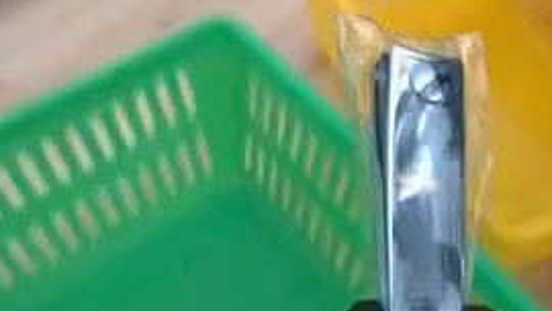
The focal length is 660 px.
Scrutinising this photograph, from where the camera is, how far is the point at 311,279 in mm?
202

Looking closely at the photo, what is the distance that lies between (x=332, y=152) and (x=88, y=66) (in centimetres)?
12.2

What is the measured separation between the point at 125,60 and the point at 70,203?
4.7 cm

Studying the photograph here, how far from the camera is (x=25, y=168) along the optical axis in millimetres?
192

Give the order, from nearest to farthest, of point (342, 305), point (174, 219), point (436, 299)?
1. point (436, 299)
2. point (342, 305)
3. point (174, 219)

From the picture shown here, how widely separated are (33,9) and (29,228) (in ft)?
0.376

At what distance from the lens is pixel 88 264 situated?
8.18 inches

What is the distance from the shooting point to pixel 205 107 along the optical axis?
215 millimetres

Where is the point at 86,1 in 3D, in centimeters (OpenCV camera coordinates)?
(-7.4, -6.1, 28.6)

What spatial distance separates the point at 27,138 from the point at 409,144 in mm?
126

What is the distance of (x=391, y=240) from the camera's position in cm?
9.2

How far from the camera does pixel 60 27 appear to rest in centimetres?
27.7

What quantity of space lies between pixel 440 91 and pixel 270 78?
0.106m

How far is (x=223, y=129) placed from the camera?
0.733 feet

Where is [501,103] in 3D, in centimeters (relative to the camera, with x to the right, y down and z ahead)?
(8.6, -2.0, 24.7)

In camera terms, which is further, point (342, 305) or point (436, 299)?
point (342, 305)

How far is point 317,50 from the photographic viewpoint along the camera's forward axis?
0.876ft

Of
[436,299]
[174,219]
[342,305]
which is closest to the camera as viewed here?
[436,299]

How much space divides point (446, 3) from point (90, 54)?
0.145m

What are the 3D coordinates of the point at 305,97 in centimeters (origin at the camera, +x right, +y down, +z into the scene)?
(0.9, -1.5, 18.4)

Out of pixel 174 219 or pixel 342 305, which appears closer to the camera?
pixel 342 305

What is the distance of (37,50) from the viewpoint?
26.9 cm
